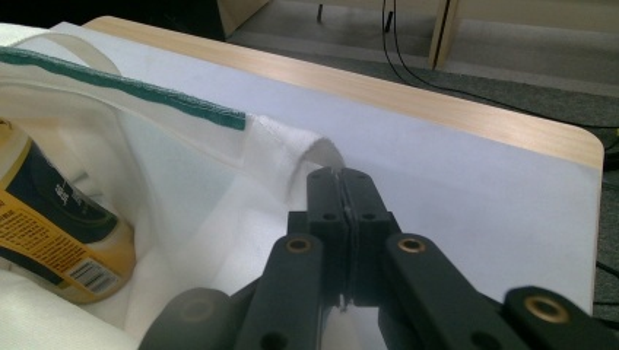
**Let me know whether the bottle at (59, 219) is farther from the camera than 9.5 cm. Yes or no?**
yes

**Find the depth of the surface at (594, 15).**
110.8 cm

**How distant is the surface at (479, 236) from the bottle at (59, 219)?**
26.5 cm

**Next: depth of the surface at (206, 83) minus depth of the surface at (476, 244).**
16.3 cm

**For this photo, is the surface at (581, 67) or the surface at (424, 184) closer to the camera?**
the surface at (424, 184)

**i need the depth for the surface at (158, 223)**
22.5 cm

